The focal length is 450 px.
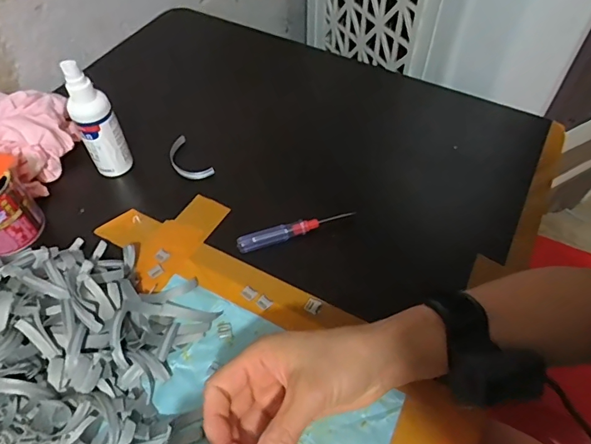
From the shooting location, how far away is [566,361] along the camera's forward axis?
1.168 ft

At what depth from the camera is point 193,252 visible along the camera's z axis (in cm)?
43.2

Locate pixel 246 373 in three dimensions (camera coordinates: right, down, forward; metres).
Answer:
(-0.033, 0.102, 0.300)

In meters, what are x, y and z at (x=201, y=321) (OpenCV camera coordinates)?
(-0.082, 0.087, 0.388)

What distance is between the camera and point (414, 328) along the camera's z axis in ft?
1.05

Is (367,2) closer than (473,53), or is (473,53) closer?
(473,53)

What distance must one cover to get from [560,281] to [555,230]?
1.15 metres

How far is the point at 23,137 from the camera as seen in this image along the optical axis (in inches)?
18.31

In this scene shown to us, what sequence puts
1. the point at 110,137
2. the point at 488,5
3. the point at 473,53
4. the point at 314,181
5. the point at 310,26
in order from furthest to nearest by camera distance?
the point at 310,26 > the point at 314,181 > the point at 473,53 > the point at 488,5 > the point at 110,137

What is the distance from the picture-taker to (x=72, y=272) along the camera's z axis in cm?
39.1

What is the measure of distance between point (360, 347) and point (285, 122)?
0.54 m

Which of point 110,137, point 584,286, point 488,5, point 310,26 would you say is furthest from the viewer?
point 310,26

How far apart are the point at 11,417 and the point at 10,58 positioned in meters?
0.41

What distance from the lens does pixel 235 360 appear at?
0.30m

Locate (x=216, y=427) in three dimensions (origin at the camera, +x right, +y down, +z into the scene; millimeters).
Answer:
(-49, 128, 274)

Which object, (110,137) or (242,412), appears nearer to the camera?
(242,412)

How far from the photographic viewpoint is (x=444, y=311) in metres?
0.33

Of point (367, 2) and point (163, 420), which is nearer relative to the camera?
point (163, 420)

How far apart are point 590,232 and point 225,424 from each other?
1365 millimetres

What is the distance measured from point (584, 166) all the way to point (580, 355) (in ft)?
2.82

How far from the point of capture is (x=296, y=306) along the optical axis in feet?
1.30

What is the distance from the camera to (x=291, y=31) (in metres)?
1.09

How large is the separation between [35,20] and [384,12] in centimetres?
52.3
